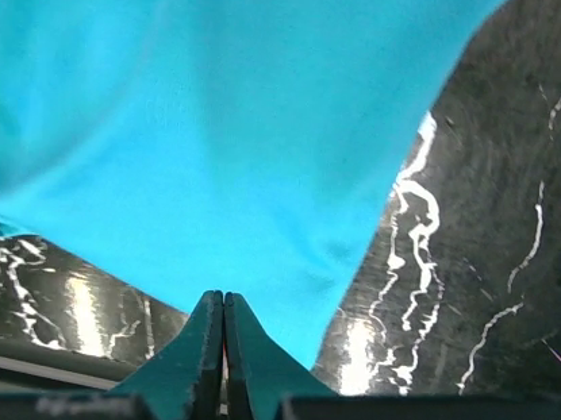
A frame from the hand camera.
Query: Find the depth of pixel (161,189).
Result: 22.2 cm.
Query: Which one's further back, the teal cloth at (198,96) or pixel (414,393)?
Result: Pixel (414,393).
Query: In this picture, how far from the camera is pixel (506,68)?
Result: 20.2 cm.
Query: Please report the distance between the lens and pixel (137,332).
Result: 30.3 cm.
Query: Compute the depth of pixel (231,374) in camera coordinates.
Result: 8.7 cm.
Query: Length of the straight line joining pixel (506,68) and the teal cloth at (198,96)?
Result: 11.3 cm.
